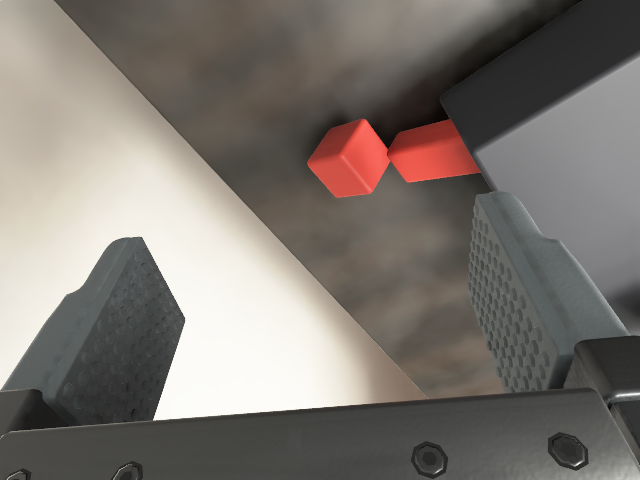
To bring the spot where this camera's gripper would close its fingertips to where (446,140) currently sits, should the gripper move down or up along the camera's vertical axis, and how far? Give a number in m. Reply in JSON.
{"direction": "up", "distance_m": 0.043}

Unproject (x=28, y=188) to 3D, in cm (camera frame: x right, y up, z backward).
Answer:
(-19.5, 3.4, -28.3)

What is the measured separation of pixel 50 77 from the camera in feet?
1.130

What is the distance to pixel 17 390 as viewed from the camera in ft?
0.275

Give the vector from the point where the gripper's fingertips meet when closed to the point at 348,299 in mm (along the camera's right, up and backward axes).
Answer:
(19, -27, -118)

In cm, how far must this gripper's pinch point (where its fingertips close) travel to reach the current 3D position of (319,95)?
7.9

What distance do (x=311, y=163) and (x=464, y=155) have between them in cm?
5.8

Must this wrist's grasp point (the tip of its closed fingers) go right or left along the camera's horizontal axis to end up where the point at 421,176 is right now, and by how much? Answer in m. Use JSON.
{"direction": "right", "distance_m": 0.043}

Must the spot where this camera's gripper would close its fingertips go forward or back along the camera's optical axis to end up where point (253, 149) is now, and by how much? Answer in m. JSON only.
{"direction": "forward", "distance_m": 0.057}

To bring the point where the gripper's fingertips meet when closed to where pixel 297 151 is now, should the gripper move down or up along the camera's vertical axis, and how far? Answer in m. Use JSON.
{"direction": "up", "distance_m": 0.047}

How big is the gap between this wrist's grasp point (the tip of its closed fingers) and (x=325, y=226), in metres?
0.085

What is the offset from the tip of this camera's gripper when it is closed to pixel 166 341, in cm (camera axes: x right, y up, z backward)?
(-4.5, -2.4, 0.0)

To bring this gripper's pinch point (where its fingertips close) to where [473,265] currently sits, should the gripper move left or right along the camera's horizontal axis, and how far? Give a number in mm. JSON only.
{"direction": "right", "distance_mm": 48}

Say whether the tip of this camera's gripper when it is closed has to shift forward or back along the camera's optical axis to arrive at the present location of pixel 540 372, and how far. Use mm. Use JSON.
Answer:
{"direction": "back", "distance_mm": 50}

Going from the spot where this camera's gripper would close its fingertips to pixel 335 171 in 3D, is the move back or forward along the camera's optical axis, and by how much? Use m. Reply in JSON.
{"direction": "forward", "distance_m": 0.035}

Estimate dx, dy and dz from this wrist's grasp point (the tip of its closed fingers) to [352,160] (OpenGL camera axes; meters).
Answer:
(0.014, 0.038, -0.029)

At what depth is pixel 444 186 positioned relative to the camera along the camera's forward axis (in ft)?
0.655

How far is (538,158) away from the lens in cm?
13.5

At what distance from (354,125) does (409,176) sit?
0.031 metres
